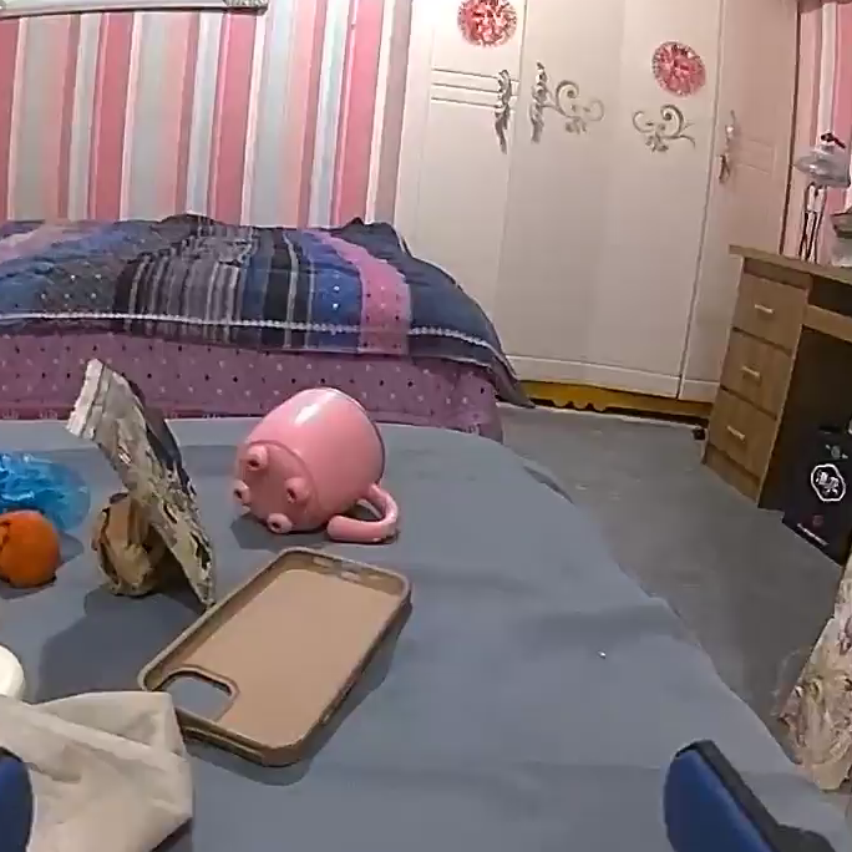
If something moved straight from the lens to each object at the same pace, which trip, to the white wardrobe at (601, 35) or the pink pig mug at (310, 462), would be quicker?
the pink pig mug
For which would a laser rangefinder at the camera measure a shorter light flight time: the pink pig mug at (310, 462) or the white wardrobe at (601, 35)?
the pink pig mug
If I'm looking into the lens and want the white wardrobe at (601, 35) moved next to the pink pig mug at (310, 462), do I move it to my right or left?
right
A point further along the ray from the pink pig mug at (310, 462) past the white wardrobe at (601, 35) lies on which side of the white wardrobe at (601, 35), right or left?
right
